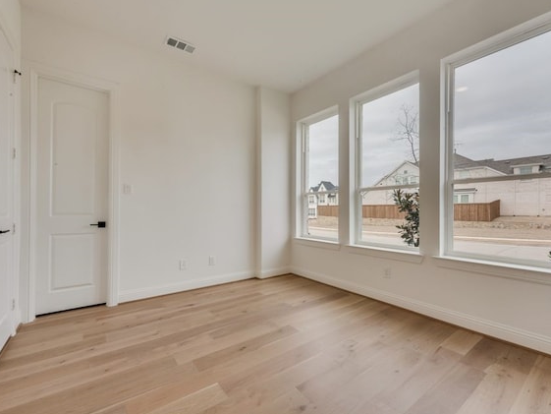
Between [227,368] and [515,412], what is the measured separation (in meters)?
1.67

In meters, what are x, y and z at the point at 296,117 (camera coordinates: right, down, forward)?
(0.34, -1.46, 4.35)

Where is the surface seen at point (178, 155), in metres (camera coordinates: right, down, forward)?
(-1.25, -0.66, 3.46)

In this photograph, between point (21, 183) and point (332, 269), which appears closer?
point (21, 183)

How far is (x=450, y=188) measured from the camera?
261 centimetres

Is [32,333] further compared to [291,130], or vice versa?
[291,130]

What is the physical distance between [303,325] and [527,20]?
122 inches

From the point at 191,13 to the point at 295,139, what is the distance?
7.38ft

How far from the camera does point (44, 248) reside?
106 inches

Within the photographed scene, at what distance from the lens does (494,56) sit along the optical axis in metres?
2.37

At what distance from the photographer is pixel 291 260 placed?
4464mm

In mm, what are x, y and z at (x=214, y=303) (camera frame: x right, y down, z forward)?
(-695, 1101, 3072)

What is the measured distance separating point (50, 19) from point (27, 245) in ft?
7.31

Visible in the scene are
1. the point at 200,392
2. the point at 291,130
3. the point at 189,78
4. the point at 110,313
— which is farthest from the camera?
the point at 291,130

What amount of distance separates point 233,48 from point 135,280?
2976 mm

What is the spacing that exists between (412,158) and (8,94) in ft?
12.5

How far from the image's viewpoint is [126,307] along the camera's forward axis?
116 inches

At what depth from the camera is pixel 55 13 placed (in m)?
2.63

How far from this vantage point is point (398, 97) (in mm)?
3129

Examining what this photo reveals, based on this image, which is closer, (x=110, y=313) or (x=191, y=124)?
(x=110, y=313)

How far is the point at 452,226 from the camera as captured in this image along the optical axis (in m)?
2.60

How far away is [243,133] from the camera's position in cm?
405

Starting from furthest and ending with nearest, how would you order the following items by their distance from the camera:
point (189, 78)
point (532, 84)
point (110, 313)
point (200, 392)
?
1. point (189, 78)
2. point (110, 313)
3. point (532, 84)
4. point (200, 392)
